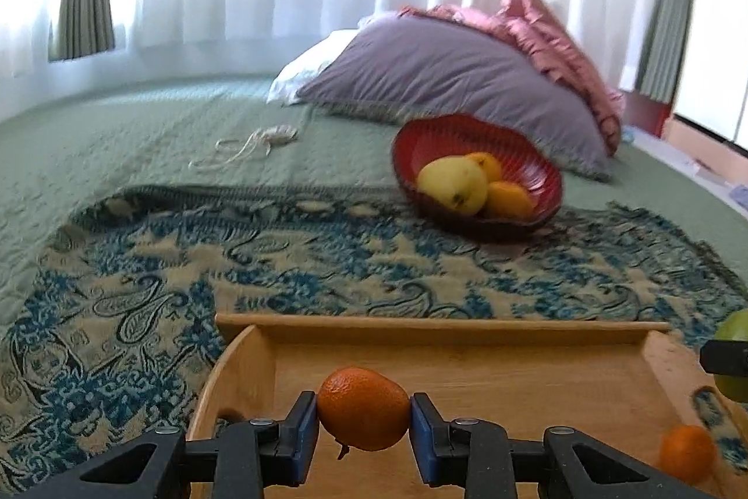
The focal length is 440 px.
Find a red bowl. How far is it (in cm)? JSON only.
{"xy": [422, 141], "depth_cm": 52.1}
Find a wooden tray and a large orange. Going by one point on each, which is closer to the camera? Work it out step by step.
Wooden tray: pixel (623, 383), depth ≈ 28.5 cm
Large orange: pixel (364, 409), depth ≈ 13.2 cm
Compare the depths: 13.2 < 28.5
Closer to the camera: large orange
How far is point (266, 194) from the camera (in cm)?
47.7
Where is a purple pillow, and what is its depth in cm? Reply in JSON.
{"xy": [406, 67], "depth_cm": 81.0}
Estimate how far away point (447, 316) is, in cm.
34.2
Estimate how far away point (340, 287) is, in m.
0.355
